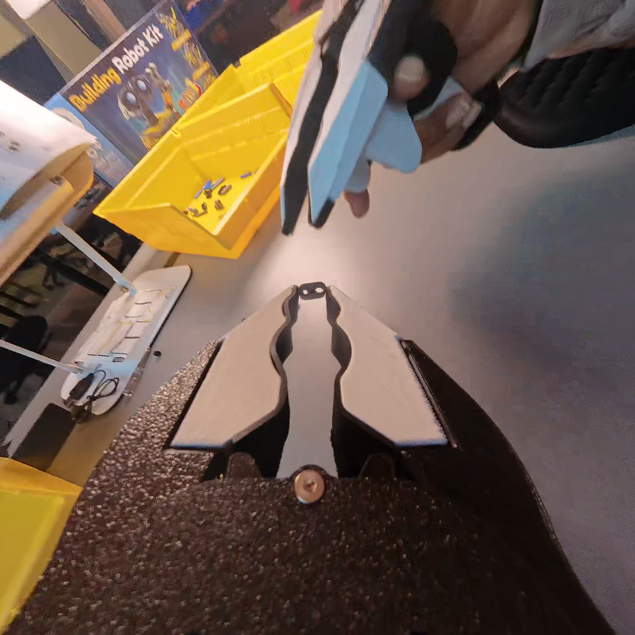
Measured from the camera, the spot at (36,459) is 34 centimeters away.
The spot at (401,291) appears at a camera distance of 22 centimeters.
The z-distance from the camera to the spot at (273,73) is 53 centimeters.
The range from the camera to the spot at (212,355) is 9 centimeters.
